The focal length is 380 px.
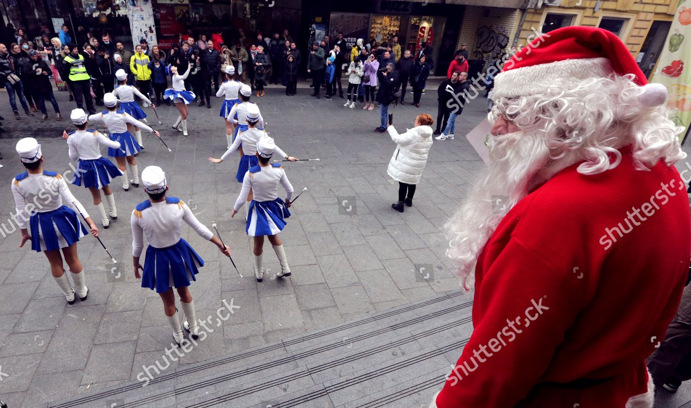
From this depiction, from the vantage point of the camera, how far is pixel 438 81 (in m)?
18.9

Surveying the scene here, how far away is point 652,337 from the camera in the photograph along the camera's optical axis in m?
1.23

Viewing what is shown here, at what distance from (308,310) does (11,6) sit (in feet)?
56.3

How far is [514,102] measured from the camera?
1.31 metres

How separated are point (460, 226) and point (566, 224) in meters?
0.62

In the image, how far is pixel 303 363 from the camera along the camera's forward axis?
3.41m

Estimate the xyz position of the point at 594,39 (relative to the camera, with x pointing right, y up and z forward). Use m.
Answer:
(0.81, 0.53, 1.23)

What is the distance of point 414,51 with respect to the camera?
18.1 metres

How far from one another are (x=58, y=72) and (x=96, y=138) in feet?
34.0

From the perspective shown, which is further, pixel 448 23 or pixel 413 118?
pixel 448 23

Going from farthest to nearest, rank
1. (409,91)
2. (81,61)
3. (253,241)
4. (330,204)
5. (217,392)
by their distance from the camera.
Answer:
(409,91) → (81,61) → (330,204) → (253,241) → (217,392)

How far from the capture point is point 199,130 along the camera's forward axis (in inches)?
404

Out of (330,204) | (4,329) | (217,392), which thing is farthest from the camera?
(330,204)

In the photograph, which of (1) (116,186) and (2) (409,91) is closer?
(1) (116,186)

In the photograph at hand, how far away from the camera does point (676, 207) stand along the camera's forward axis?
1.16 metres

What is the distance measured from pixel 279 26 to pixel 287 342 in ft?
52.1

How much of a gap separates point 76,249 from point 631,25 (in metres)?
21.6

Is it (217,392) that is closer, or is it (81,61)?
(217,392)

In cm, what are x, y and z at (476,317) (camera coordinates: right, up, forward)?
(48, -42, 139)

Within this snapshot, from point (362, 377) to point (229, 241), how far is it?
3.08 m

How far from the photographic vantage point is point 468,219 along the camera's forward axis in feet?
5.25

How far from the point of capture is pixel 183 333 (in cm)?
388

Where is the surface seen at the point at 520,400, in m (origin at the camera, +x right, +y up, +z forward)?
(0.60, -0.67, 1.29)
